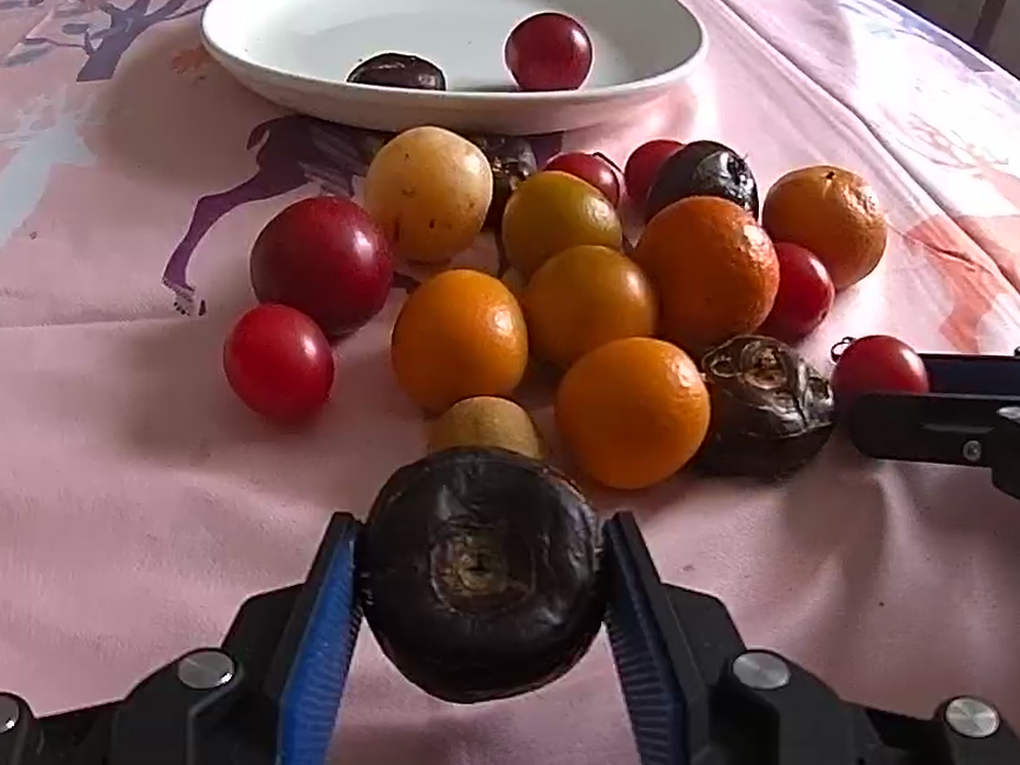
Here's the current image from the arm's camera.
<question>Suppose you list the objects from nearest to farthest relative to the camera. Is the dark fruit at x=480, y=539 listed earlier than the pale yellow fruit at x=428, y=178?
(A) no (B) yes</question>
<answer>B</answer>
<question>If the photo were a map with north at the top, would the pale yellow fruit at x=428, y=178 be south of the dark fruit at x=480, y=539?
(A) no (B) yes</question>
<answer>A</answer>
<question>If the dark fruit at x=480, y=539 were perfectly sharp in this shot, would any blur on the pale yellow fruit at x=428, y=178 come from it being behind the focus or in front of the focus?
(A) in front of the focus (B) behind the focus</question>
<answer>B</answer>
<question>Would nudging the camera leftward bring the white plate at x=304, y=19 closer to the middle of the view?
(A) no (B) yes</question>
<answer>B</answer>
